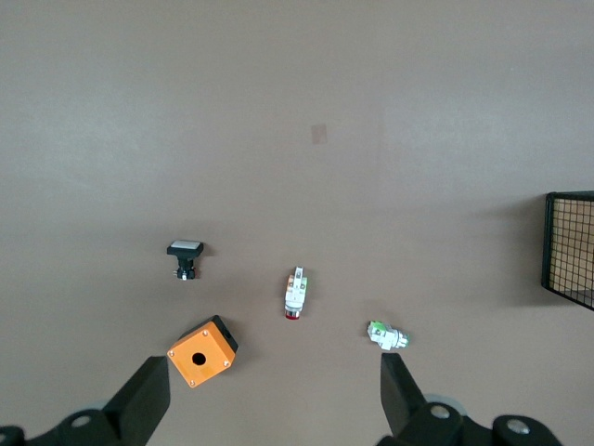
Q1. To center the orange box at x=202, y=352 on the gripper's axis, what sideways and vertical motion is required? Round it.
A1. left: 14cm, then down: 17cm

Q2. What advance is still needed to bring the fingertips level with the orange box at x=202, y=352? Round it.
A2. 38cm

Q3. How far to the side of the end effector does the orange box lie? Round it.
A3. left: 14cm

